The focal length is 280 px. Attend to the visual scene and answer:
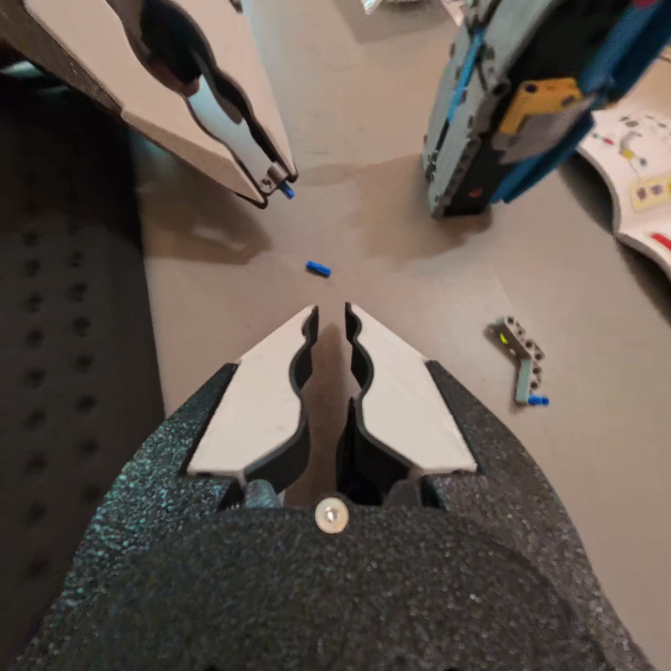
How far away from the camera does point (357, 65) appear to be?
226 mm

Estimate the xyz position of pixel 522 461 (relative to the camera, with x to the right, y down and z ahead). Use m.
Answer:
(0.043, 0.029, 0.065)

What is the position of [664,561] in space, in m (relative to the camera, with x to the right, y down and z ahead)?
(0.157, 0.108, 0.135)

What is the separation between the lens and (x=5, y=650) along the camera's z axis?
4.47 inches

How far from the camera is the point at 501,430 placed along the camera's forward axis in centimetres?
7.1

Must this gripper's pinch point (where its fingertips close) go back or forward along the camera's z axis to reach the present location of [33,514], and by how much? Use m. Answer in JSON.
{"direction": "back", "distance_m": 0.026}

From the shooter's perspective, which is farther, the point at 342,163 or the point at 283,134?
the point at 342,163

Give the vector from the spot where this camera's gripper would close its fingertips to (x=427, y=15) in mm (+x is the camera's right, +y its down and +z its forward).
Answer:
(79, -256, 87)

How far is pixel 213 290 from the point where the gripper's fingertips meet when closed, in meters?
0.081

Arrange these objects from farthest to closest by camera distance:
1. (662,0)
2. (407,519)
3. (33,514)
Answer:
(33,514), (662,0), (407,519)

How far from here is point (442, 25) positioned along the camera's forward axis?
23.5 cm

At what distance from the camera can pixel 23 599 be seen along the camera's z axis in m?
0.118

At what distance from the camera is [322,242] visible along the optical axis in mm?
185

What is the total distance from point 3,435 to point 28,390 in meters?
0.022

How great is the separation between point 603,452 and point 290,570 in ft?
0.598

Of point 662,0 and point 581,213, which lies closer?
point 662,0

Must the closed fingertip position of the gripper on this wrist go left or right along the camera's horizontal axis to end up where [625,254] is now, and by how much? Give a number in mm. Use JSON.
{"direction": "right", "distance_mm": 183}

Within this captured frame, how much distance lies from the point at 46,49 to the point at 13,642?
23.4 centimetres

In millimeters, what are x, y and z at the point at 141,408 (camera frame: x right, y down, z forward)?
(-101, 38, 146)

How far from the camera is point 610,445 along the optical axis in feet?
0.488

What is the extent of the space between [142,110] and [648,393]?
0.285 m

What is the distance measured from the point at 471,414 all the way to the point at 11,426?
204 mm

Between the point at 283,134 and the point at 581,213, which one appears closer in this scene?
the point at 283,134

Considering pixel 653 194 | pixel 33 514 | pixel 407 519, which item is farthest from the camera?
pixel 653 194

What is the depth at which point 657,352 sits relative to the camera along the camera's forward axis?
16.1 centimetres

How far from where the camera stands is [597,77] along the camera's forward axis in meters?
0.112

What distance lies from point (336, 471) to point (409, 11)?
1.202 feet
